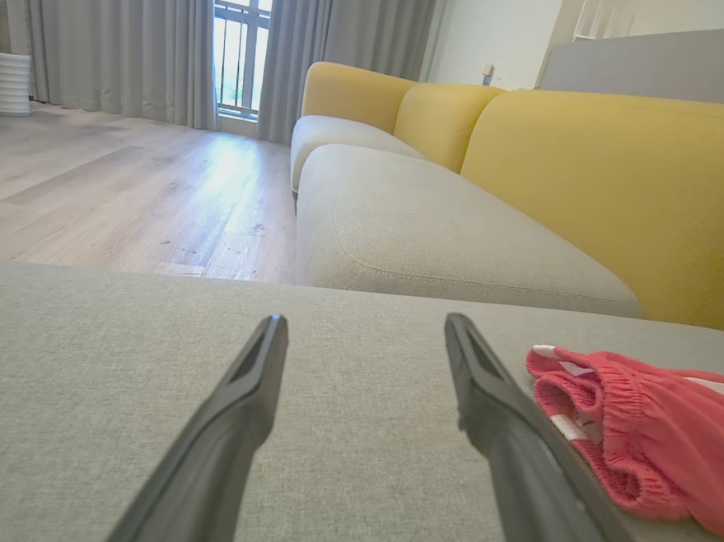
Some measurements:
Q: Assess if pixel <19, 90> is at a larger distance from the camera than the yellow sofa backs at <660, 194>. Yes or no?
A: Yes
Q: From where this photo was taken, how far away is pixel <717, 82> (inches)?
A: The depth is 38.6 inches.
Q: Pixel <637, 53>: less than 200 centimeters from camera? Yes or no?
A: Yes
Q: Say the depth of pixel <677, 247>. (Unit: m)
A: Roughly 0.685 meters from the viewpoint.
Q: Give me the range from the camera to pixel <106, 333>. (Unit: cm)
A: The camera is 25.8 centimeters from pixel <106, 333>.
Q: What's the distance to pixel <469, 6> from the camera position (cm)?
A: I'd say 257.6 centimeters.
